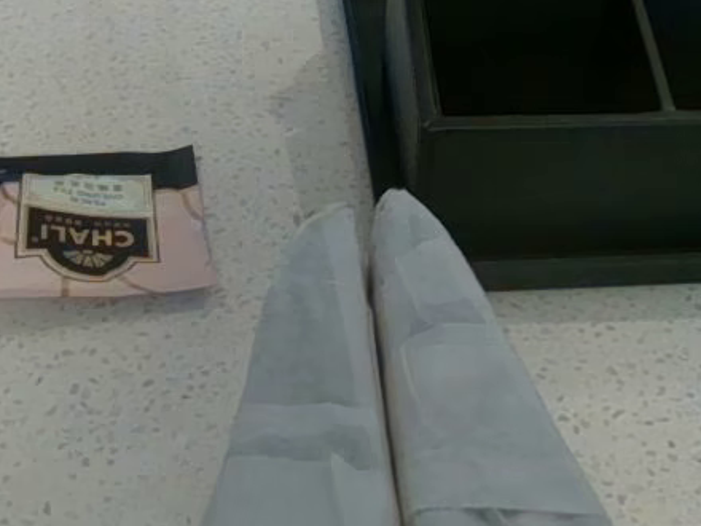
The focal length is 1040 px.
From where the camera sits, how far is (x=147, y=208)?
40.1 centimetres

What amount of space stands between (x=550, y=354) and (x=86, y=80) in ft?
0.82

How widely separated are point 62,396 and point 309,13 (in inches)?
10.34

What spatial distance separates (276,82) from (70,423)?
8.21 inches

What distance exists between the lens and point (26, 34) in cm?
50.4

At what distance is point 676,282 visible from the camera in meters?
0.38

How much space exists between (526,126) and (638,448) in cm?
10.8

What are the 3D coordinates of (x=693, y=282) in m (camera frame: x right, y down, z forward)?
(0.122, 0.007, 0.382)

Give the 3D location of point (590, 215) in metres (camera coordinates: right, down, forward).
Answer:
(0.083, -0.016, 0.369)

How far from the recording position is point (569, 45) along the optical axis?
1.340 feet

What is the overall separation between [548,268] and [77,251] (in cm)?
16.9

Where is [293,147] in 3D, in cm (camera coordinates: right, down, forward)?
(-2.5, -4.9, 43.9)

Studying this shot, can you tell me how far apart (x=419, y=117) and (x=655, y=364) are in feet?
0.38

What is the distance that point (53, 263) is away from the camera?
14.33 inches

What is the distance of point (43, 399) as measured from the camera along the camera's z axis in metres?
0.33

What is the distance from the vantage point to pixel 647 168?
14.03 inches

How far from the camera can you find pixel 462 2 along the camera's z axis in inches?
15.63

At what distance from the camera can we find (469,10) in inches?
15.71
